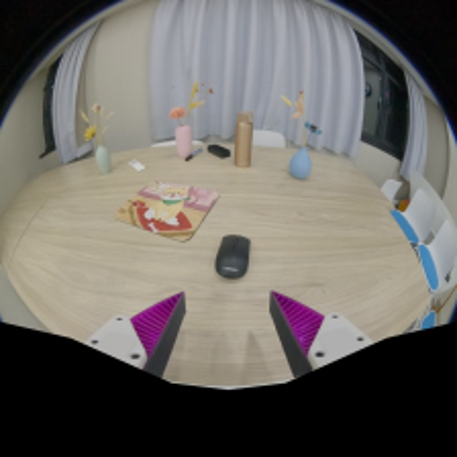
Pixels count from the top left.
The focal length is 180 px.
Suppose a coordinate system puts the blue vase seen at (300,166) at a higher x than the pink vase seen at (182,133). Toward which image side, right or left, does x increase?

right

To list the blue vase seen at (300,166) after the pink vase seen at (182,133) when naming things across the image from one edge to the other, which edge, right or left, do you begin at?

left

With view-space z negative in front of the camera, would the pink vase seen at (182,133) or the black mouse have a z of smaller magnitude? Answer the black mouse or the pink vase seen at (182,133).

the black mouse

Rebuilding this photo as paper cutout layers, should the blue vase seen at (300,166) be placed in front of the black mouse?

no

